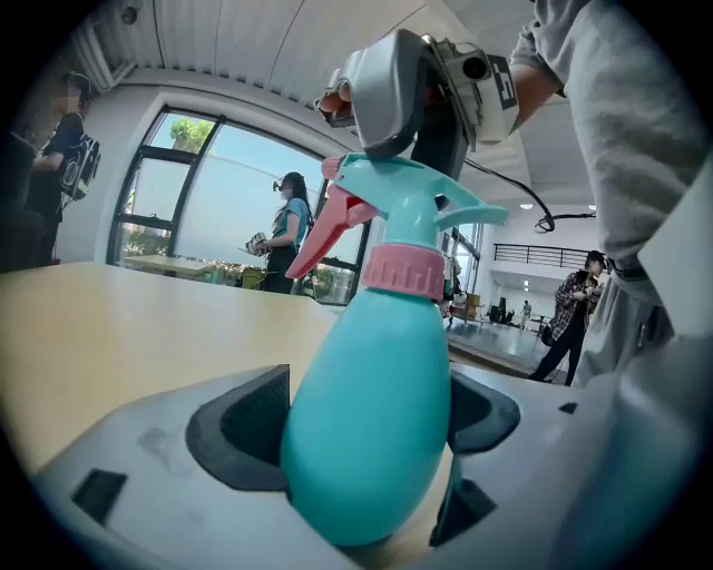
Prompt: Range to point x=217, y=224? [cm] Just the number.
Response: 157.3

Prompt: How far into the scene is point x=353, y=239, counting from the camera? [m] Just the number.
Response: 2.685

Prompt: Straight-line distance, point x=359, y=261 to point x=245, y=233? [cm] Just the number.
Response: 172.5

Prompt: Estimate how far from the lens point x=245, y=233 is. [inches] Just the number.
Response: 70.3

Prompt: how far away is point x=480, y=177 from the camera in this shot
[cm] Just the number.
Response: 205.9

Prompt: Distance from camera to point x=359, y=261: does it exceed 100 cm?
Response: Yes

